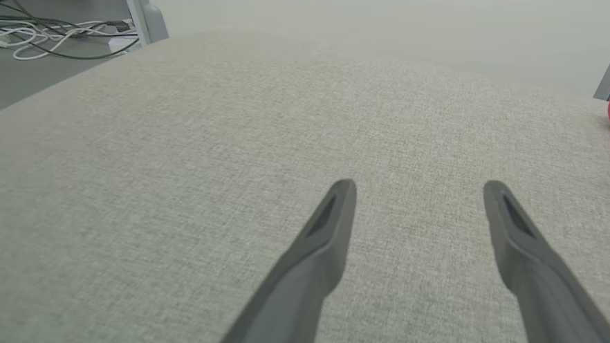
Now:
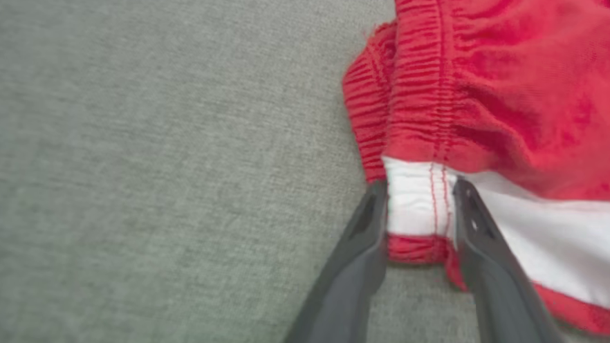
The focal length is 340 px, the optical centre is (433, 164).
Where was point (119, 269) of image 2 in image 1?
[375, 333]
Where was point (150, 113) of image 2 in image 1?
[373, 234]
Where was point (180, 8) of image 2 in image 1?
[373, 160]
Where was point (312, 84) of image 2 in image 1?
[460, 210]
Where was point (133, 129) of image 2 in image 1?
[366, 245]
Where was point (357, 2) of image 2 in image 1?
[478, 142]
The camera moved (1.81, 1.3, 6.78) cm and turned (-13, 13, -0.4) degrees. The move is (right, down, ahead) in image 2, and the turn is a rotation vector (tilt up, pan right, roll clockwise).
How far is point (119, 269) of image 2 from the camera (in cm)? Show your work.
Same point in image 1: (375, 333)
Lens distortion: too large to triangulate
Estimated depth ≈ 7.9 cm
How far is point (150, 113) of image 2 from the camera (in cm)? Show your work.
Same point in image 1: (373, 234)
Lens distortion: too large to triangulate
Estimated depth ≈ 10.5 cm
